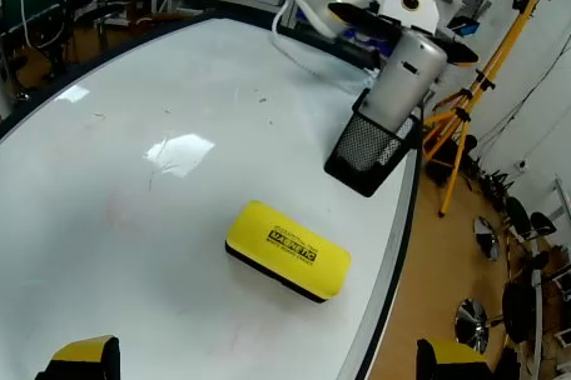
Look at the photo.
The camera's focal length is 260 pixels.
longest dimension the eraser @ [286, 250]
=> 4.3 in
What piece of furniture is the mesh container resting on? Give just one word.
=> Table
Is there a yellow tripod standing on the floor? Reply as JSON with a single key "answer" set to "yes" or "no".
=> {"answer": "yes"}
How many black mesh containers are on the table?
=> There is one black mesh container on the table.
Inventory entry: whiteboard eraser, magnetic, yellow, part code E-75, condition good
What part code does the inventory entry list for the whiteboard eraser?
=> The part code listed is E-75.
